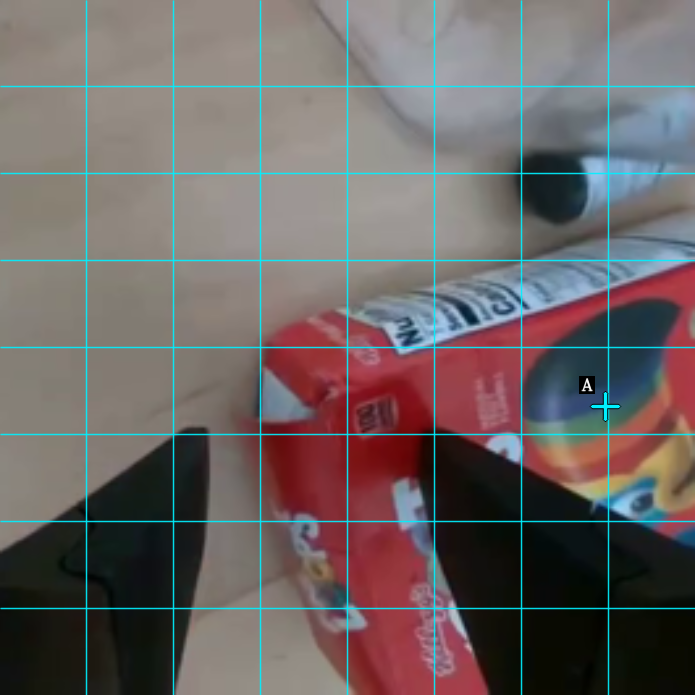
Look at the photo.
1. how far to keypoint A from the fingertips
Close to 5.5 centimeters.
